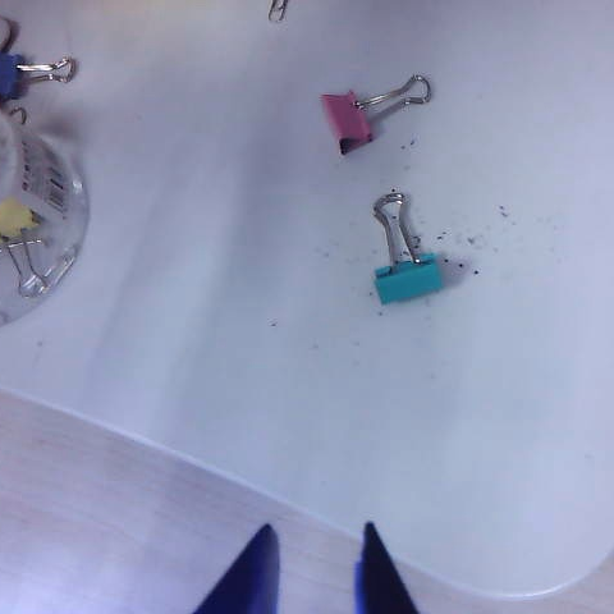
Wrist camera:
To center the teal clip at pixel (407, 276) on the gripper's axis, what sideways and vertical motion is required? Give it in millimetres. Aligning the claw with the teal clip at pixel (407, 276) in gripper coordinates takes 18 mm to the right and 28 mm down.
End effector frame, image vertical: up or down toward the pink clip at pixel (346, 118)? Head up to aim at the pink clip at pixel (346, 118).
